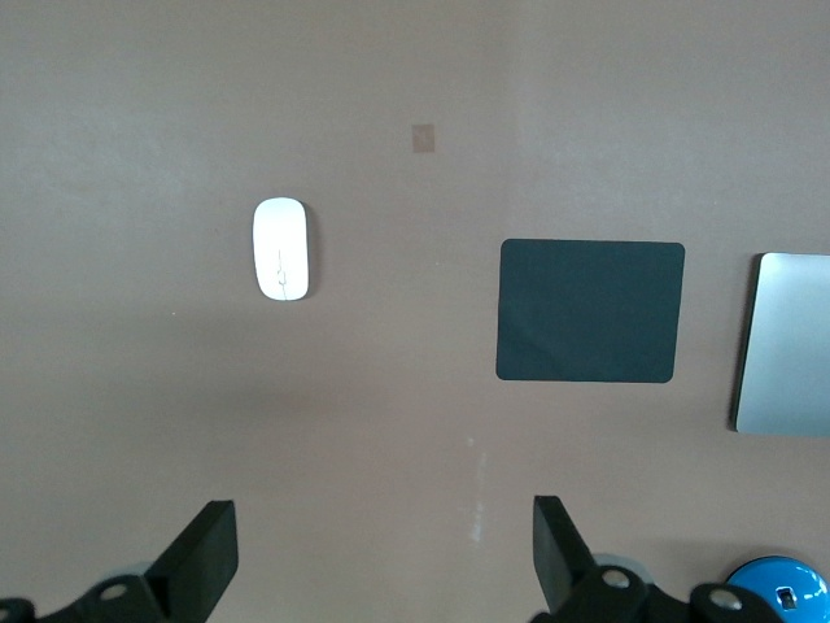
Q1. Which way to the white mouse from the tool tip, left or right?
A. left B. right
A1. A

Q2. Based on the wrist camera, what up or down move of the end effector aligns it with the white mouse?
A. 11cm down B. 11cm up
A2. B

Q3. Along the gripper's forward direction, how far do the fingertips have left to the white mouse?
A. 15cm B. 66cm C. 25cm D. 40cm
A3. D

